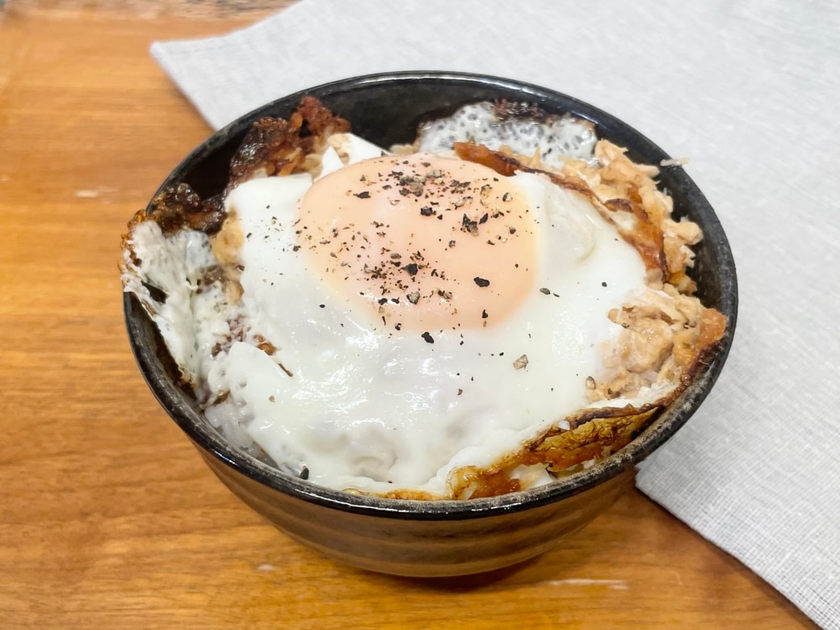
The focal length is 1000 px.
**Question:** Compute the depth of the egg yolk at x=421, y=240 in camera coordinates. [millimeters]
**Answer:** Depth: 220 mm.

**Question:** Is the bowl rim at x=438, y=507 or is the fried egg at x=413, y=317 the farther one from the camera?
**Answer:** My answer is the fried egg.

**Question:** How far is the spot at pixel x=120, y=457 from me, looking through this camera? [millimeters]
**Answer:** Maybe 256 mm.

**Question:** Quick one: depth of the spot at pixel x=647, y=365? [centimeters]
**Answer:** It's about 21.1 cm away.

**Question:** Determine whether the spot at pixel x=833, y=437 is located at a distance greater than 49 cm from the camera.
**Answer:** no

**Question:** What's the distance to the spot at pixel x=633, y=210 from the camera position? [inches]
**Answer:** About 9.4 in.

